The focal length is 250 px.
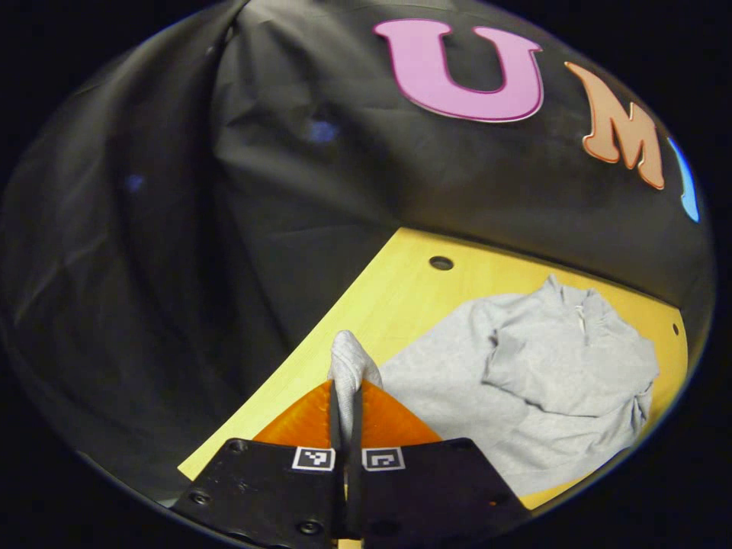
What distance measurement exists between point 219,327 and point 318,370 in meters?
0.402

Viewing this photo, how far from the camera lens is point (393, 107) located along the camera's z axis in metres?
0.369

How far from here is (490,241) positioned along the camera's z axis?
1.675 feet

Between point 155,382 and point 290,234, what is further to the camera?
point 290,234

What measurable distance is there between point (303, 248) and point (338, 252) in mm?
91

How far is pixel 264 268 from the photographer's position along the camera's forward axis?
66.1 centimetres

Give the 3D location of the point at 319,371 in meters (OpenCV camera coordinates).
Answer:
(-0.059, 0.143, 0.288)

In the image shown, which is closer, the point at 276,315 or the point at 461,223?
the point at 461,223

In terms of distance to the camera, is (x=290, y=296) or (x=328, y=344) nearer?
(x=328, y=344)

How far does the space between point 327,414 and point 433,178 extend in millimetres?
492

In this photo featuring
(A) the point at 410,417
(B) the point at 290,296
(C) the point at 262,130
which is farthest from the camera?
(B) the point at 290,296

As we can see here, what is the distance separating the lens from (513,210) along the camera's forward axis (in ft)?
1.404

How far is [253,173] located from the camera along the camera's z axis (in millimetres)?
484

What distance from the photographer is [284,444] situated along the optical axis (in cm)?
6.8

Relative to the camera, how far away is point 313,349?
12.60 inches

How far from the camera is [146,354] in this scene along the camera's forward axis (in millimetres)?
309

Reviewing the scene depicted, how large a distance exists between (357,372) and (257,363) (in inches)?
27.65

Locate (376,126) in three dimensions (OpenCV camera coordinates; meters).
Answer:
(0.026, -0.335, 0.406)

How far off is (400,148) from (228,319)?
2.069ft

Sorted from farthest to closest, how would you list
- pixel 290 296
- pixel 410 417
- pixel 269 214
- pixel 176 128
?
pixel 290 296 → pixel 269 214 → pixel 176 128 → pixel 410 417

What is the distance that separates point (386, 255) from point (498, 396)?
0.380m

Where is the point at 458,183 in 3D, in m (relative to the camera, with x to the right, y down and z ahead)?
(0.191, -0.210, 0.441)

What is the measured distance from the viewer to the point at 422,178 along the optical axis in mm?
464
